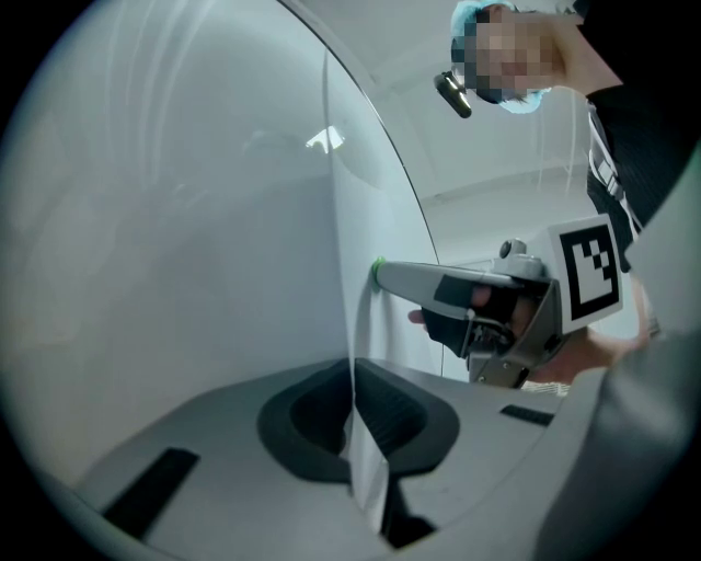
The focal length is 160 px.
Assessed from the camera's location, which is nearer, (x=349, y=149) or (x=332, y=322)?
(x=332, y=322)

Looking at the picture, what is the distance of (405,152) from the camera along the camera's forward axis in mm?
1725

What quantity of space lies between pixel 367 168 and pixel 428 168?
2.33 metres

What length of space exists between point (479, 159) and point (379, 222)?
248.4 cm

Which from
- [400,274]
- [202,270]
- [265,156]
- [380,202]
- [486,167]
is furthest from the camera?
[486,167]

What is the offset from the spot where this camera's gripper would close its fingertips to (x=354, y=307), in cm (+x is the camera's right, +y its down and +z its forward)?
(-0.5, -3.0, 2.5)

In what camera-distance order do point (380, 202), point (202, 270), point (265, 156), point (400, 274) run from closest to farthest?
1. point (202, 270)
2. point (265, 156)
3. point (400, 274)
4. point (380, 202)

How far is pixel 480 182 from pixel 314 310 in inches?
109.03

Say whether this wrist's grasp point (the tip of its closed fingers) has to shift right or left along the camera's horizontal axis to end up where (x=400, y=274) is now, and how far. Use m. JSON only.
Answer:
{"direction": "right", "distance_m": 0.035}

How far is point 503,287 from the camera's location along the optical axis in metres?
0.10

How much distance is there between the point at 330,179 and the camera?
0.427ft

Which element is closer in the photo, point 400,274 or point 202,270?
point 202,270

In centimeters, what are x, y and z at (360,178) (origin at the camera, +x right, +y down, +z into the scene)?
(1.1, -11.2, 16.5)

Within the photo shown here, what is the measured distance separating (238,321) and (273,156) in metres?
0.11

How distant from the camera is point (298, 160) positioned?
4.27 inches

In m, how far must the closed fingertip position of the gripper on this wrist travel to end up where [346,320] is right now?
0.03

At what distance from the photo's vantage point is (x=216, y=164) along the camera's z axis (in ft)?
0.21

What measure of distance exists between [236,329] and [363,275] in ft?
0.34

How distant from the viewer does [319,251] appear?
0.381 feet

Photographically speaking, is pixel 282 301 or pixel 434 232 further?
pixel 434 232

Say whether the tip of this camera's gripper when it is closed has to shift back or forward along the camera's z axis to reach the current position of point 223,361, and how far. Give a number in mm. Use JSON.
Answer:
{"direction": "back", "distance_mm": 48}

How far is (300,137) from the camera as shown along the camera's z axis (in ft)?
0.36

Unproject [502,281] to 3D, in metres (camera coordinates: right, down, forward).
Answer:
(0.110, 0.001, 0.096)

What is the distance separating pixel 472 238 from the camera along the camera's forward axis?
187.0 centimetres

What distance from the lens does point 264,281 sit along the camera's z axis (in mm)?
87

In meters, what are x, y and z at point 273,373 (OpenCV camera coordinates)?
(-0.045, 0.054, 0.083)

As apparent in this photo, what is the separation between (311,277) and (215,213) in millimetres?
68
